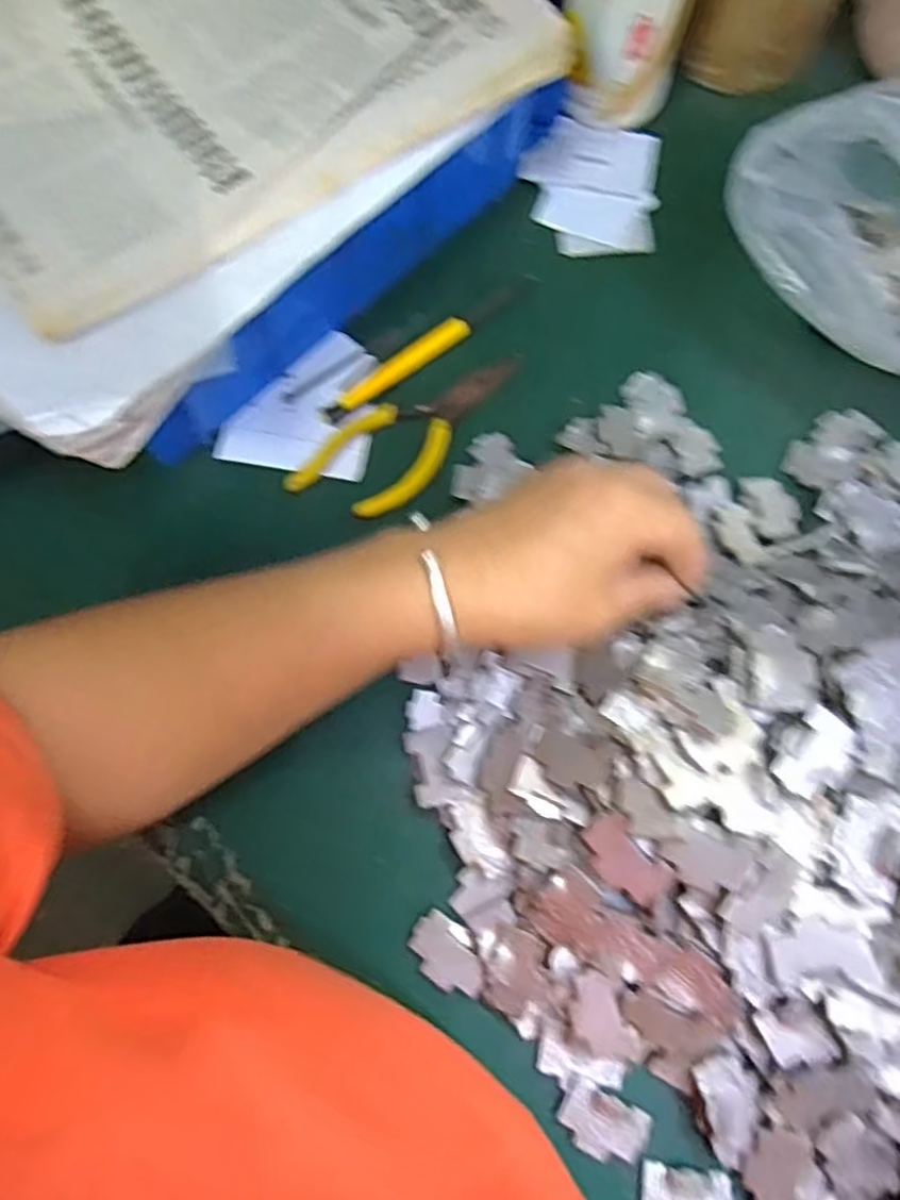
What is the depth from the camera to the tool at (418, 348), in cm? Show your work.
Edge pixels: (327, 416), (533, 277)
True size parallel to the image plane: about 13.5 cm
Apparent size = sqrt((533 - 327)^2 + (416 - 277)^2) = 249 px
Focal length: about 770 px
Depth = focal length * true size / apparent size = 770 * 13.5 / 249 = 41.7 cm
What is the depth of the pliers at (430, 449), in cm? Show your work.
Edge pixels: (352, 516), (513, 360)
True size parallel to the image plane: about 11.8 cm
Apparent size = sqrt((513 - 352)^2 + (516 - 360)^2) = 224 px
Depth = focal length * true size / apparent size = 770 * 11.8 / 224 = 40.6 cm
